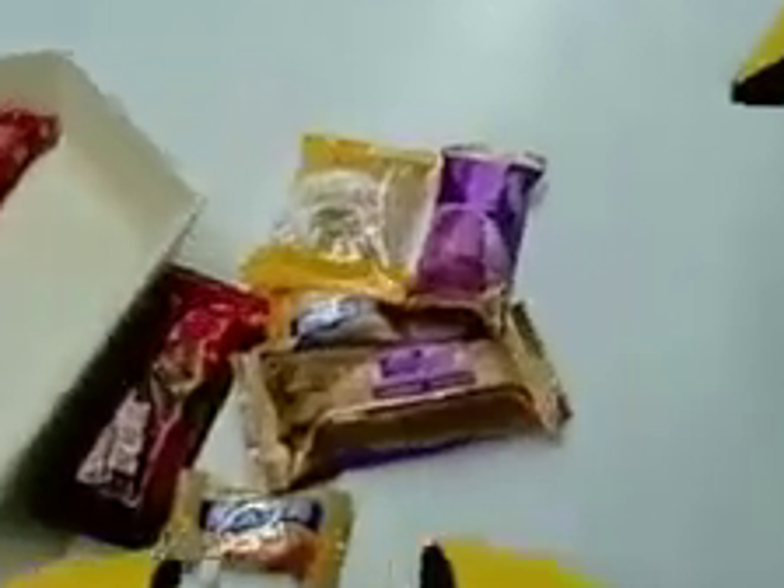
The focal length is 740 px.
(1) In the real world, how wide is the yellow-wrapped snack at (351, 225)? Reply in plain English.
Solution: The span of the yellow-wrapped snack at (351, 225) from edge to edge is 4.4 cm.
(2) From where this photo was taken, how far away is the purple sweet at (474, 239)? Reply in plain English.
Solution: The camera is separated from the purple sweet at (474, 239) by 21.8 cm.
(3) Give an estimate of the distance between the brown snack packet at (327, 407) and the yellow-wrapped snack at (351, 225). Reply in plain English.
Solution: The vector from the brown snack packet at (327, 407) to the yellow-wrapped snack at (351, 225) has a length of 6.3 cm.
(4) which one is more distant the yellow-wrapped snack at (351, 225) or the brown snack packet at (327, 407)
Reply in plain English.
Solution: Comparing how far the yellow-wrapped snack at (351, 225) and the brown snack packet at (327, 407) are from the camera, the farther is the yellow-wrapped snack.
